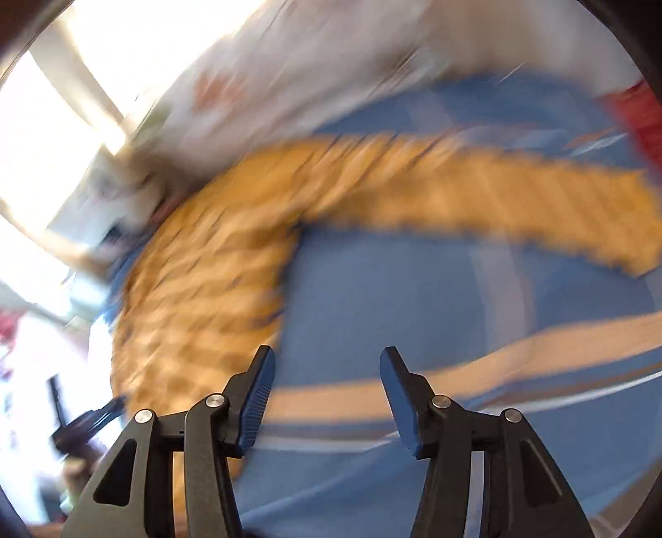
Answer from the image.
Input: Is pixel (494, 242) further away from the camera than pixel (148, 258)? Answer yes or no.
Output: No.
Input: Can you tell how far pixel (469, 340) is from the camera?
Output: About 5.1 inches.
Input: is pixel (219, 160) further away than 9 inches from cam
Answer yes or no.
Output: Yes.
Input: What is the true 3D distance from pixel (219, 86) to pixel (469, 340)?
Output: About 15.6 inches.
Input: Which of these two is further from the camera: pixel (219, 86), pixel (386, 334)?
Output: Pixel (219, 86).
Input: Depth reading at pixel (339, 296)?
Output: About 7.4 inches.
